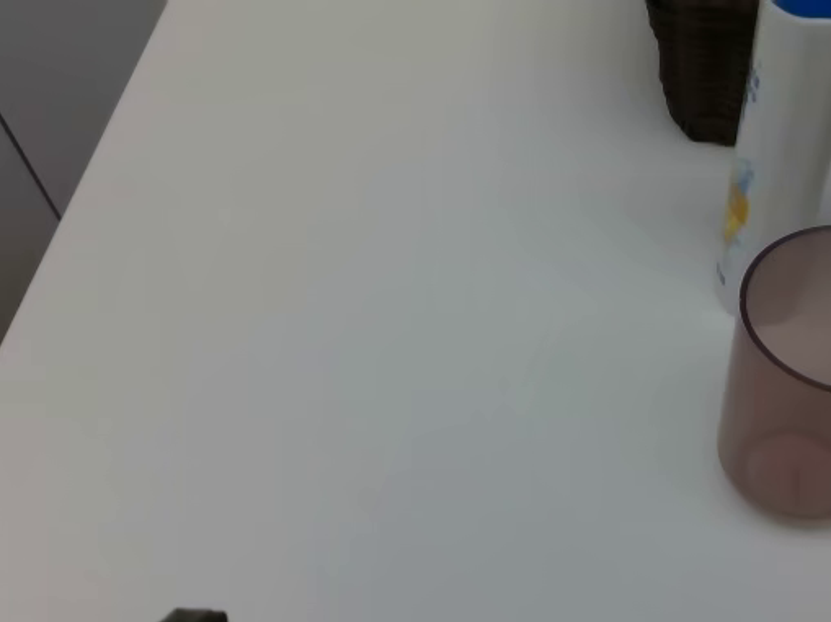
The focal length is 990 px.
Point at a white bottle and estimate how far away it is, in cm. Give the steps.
Position in the image: (807, 39)
Edges: (737, 146), (829, 161)
Size in pixels = √((829 - 737)² + (161 - 146)²) = 93 px
True size ≈ 3.2 cm
Depth = focal length × true size / size in pixels = 990 × 3.2 / 93 = 34.1 cm
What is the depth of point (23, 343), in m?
0.43
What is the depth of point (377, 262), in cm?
44.6
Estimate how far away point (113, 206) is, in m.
0.47
